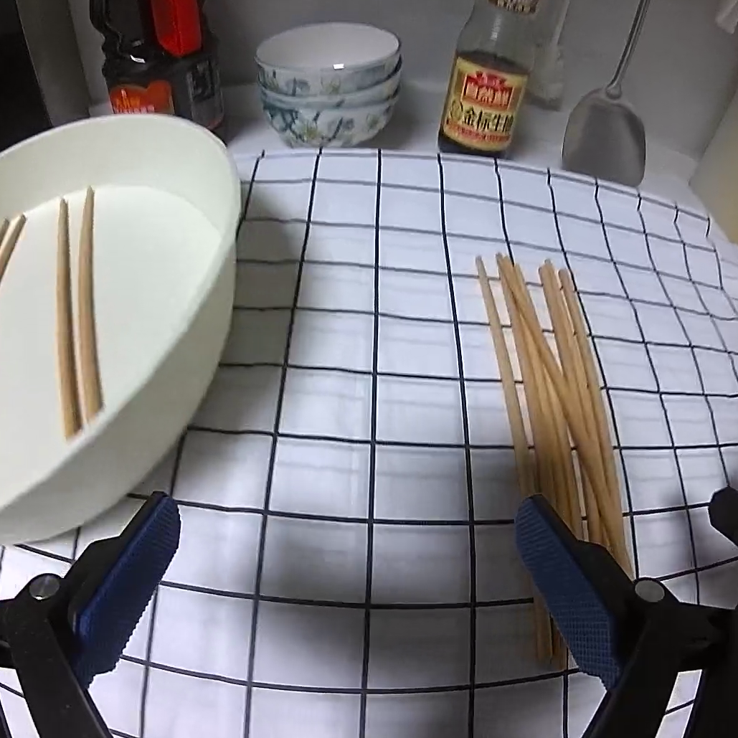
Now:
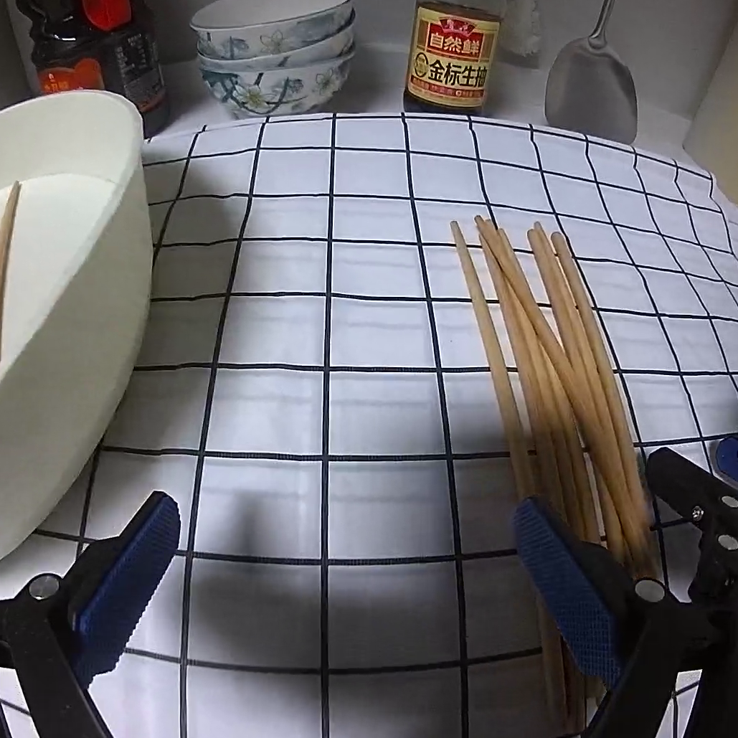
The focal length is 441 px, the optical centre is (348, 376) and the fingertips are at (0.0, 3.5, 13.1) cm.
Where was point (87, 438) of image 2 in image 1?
[186, 419]
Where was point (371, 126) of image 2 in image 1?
[411, 165]
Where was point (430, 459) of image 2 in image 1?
[453, 448]
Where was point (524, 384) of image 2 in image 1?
[528, 394]
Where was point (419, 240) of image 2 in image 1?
[449, 271]
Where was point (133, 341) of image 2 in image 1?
[223, 343]
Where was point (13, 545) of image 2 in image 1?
[103, 507]
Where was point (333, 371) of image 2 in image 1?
[379, 376]
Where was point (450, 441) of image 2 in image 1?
[469, 437]
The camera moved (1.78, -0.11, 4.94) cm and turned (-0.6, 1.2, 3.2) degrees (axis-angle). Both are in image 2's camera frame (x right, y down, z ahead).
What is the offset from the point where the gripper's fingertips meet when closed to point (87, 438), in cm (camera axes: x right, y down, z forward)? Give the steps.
In image 1: (186, 419)
Lens distortion: too large to triangulate
Estimated depth ≈ 13.7 cm
Right of the camera ≈ -9.3 cm
Down from the camera ≈ 2.2 cm
Offset = (right, down, depth) - fingertips = (-9.3, 2.2, 13.7) - (0.0, 3.5, 13.1) = (-9.3, -1.3, 0.6) cm
Between the fingers? no
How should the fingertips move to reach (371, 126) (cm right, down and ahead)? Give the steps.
In image 1: (411, 165)
Lens distortion: too large to triangulate
Estimated depth ≈ 25.7 cm
Right of the camera ≈ 1.6 cm
Down from the camera ≈ -16.4 cm
Offset = (right, down, depth) - fingertips = (1.6, -16.4, 25.7) - (0.0, 3.5, 13.1) = (1.6, -19.9, 12.6) cm
Between the fingers? no
